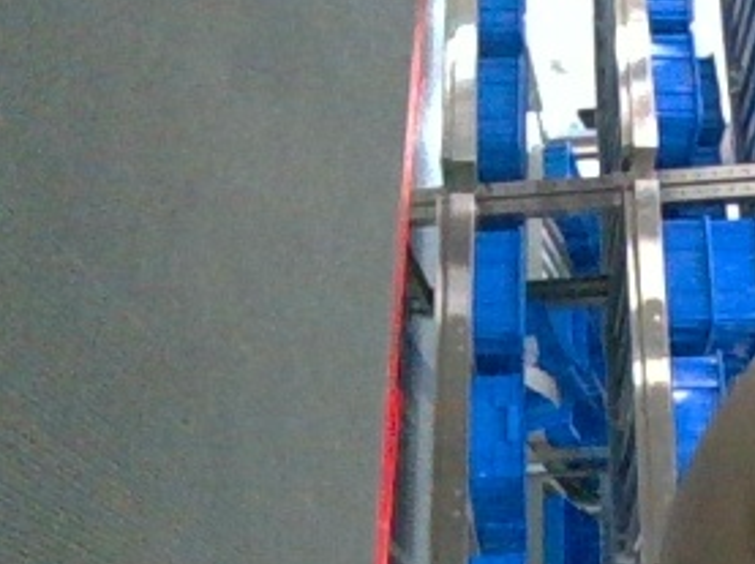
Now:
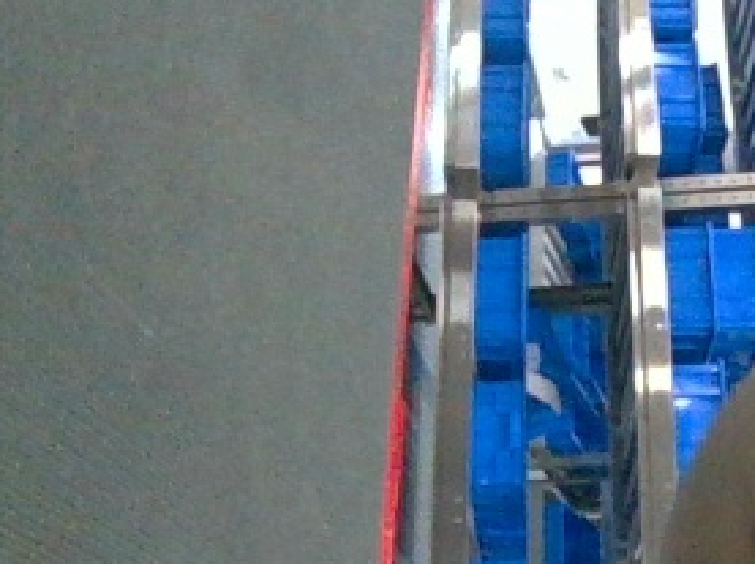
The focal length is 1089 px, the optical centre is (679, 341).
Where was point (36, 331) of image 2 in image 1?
[22, 322]
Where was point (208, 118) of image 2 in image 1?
[197, 109]
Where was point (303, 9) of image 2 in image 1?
[293, 0]
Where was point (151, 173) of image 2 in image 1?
[138, 164]
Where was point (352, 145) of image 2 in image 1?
[344, 137]
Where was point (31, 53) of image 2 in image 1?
[14, 43]
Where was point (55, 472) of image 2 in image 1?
[43, 464]
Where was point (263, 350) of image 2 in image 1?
[254, 342]
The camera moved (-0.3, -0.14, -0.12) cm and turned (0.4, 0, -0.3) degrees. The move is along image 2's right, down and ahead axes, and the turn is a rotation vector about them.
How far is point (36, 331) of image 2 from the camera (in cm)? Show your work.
Same point in image 1: (22, 322)
Lens distortion: too large to triangulate
Depth by eye ≈ 31.2 cm
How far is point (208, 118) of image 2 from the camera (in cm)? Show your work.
Same point in image 1: (197, 109)
Lens distortion: small
With the camera's turn undone = (197, 109) rotated by (-0.4, 0, 0.3) degrees = (199, 114)
Shift in x = 199 - 208 = -9 px, too small to triangulate
Depth by eye ≈ 44.4 cm
